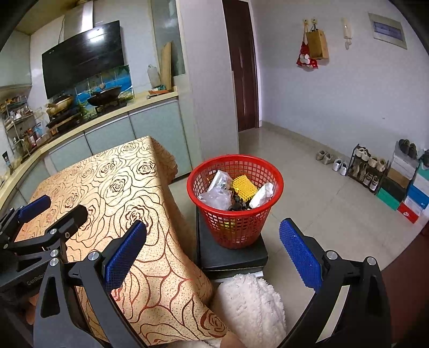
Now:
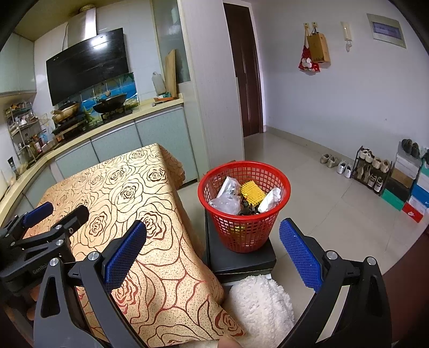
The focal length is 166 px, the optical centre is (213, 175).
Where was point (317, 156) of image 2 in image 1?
[312, 152]
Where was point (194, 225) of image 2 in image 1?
[187, 220]
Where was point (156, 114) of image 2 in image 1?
[151, 107]
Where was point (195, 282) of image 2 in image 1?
[179, 280]
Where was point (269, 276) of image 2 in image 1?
[259, 273]
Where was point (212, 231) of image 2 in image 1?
[202, 226]
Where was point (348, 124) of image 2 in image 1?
[345, 121]
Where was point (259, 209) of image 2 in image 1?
[251, 204]
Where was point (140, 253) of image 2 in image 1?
hidden
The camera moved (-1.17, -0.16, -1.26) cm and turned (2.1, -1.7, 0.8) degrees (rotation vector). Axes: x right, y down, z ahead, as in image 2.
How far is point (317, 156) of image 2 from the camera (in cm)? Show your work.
Match in image 1: (312, 152)
Lens distortion: too large to triangulate
Estimated depth ≈ 163.0 cm
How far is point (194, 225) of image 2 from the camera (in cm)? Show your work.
Match in image 1: (187, 220)
Lens distortion: small
Without the rotation = (187, 220) rotated by (-2.1, 1.7, -0.8) degrees = (192, 227)
Parallax in x = 192 - 194 = -2 px, too small to triangulate
Estimated depth ≈ 112.9 cm
